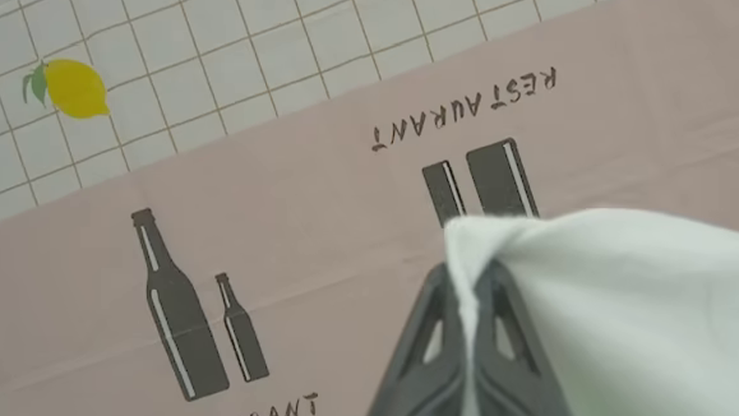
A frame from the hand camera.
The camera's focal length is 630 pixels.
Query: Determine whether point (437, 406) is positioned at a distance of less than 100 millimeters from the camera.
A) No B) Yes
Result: B
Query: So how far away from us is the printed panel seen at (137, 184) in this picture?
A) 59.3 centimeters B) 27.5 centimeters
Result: A
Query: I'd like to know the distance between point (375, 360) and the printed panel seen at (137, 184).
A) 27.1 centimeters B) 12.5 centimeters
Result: A
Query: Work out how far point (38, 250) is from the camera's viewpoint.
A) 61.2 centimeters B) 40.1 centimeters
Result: A
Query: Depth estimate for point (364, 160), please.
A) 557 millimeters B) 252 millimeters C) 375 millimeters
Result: A
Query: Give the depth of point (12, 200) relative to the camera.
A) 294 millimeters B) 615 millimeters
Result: B
